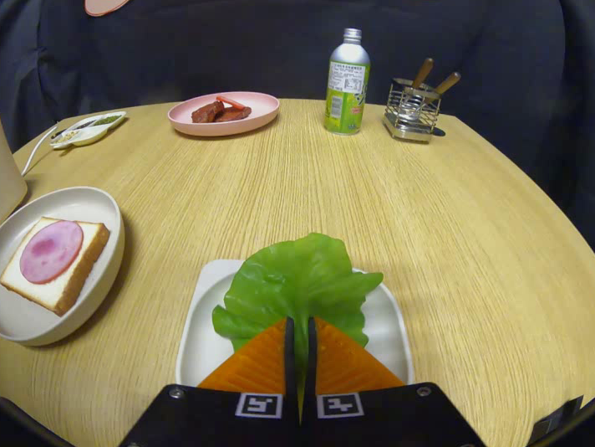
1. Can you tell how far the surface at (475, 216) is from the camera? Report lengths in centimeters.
26.7 cm
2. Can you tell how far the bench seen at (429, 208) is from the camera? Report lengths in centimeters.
27.9 cm
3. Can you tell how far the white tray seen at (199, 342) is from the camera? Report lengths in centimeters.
15.7 cm
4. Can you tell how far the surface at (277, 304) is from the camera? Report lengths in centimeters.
16.2 cm
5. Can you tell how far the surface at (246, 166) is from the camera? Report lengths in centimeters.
35.2 cm
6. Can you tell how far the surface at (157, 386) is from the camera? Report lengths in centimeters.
13.1 cm
